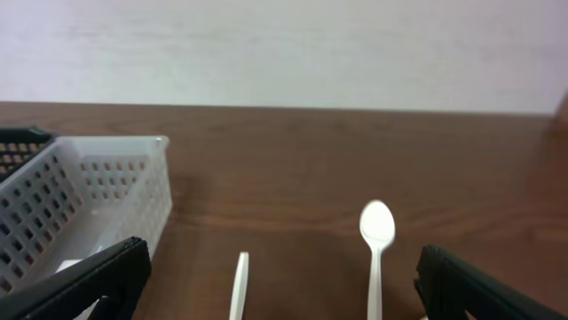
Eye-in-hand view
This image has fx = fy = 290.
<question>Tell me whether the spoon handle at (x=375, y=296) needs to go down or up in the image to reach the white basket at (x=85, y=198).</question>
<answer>Up.</answer>
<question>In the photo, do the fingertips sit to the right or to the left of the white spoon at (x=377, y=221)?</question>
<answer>Left.</answer>
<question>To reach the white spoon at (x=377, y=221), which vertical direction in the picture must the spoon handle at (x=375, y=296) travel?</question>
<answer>Up.</answer>
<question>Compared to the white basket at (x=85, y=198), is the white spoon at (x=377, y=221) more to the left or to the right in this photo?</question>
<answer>Right.</answer>
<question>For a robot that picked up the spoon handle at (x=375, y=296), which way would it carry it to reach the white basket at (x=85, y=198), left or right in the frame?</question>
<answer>Left.</answer>
